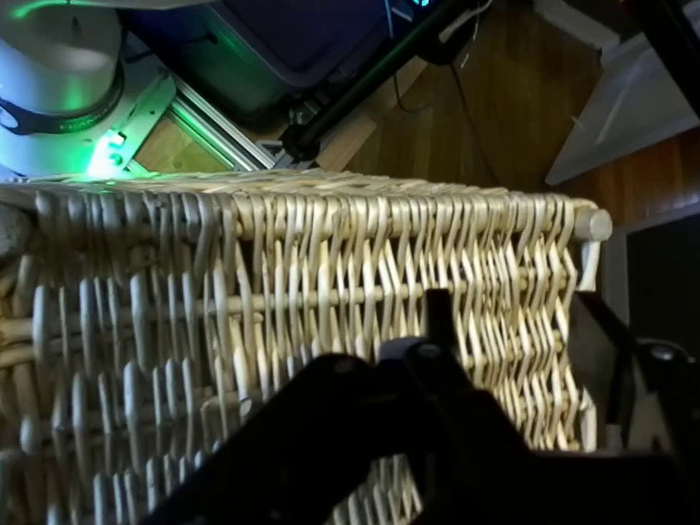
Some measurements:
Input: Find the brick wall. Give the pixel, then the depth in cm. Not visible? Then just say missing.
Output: missing
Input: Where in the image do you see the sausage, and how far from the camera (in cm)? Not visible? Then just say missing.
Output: missing
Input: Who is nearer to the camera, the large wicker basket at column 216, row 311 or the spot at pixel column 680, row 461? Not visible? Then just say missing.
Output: The spot at pixel column 680, row 461
